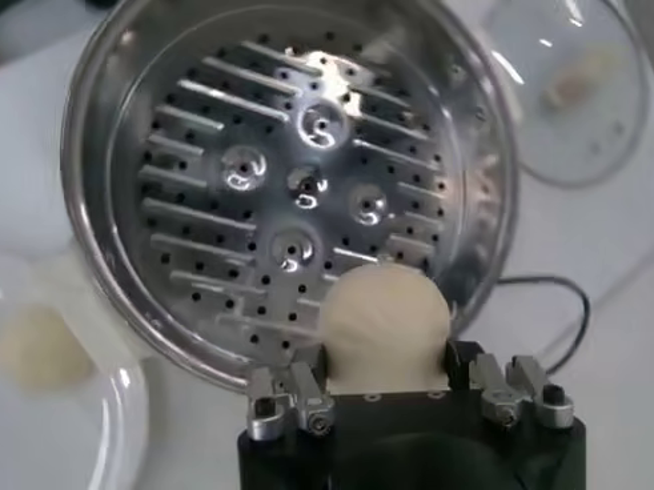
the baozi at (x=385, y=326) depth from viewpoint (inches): 8.5
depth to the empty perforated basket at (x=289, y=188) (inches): 13.8
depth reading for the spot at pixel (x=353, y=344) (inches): 8.6
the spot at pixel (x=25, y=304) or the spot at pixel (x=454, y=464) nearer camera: spot at pixel (x=454, y=464)
